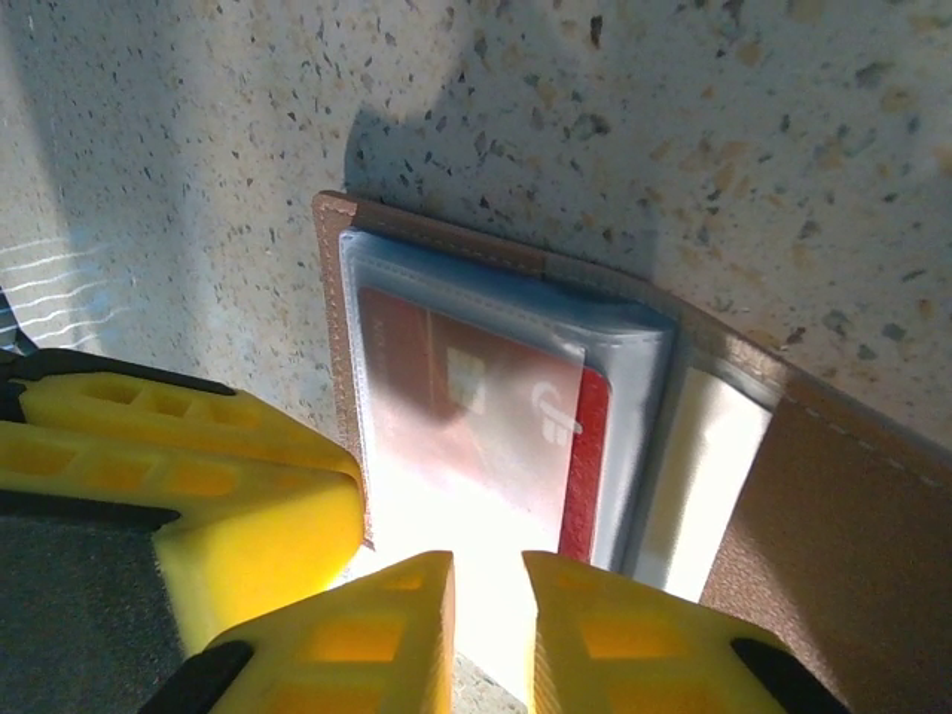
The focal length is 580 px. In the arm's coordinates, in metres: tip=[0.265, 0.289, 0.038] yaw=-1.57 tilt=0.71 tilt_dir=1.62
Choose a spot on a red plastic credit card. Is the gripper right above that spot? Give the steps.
Red plastic credit card: pixel (592, 446)
Where the gripper would land: (546, 524)
Offset right in the picture: about 0.007 m
Offset up in the picture: about 0.020 m
Picture right, in the arm's axes = (cos(yaw), sin(yaw)) = (cos(-1.57), sin(-1.57)) = (0.001, -1.000)
Picture up, in the arm's axes = (-sin(yaw), cos(yaw)) = (1.000, 0.001)
Move = offset right * picture right + offset up * picture up = 0.007 * (0.001, -1.000) + 0.020 * (1.000, 0.001) = (0.020, -0.007) m
Goal = tip + move = (0.265, 0.289) + (0.020, -0.007) = (0.285, 0.282) m
Distance to move = sqrt(0.020^2 + (-0.007)^2) = 0.021 m
Lined up (within 0.02 m)? 0.021 >= 0.02, so no
